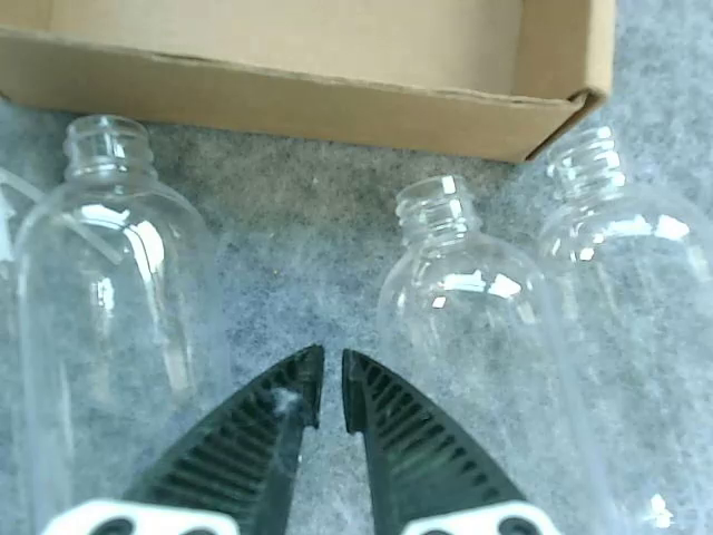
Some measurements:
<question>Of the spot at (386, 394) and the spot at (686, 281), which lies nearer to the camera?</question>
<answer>The spot at (386, 394).</answer>
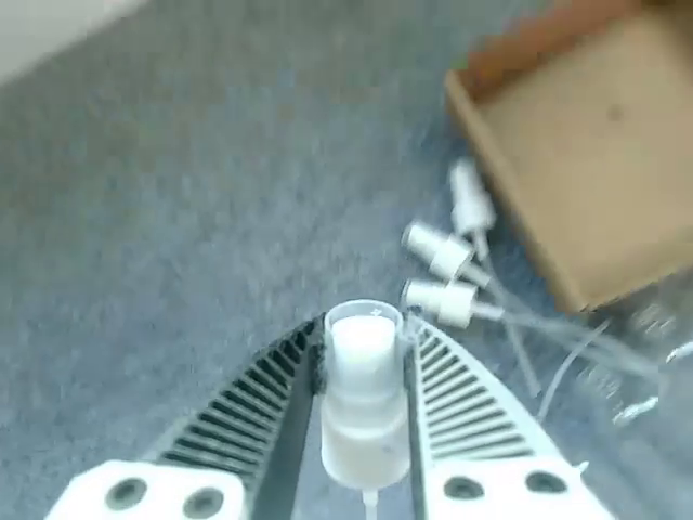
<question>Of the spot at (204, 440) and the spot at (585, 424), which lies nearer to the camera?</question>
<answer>The spot at (204, 440).</answer>
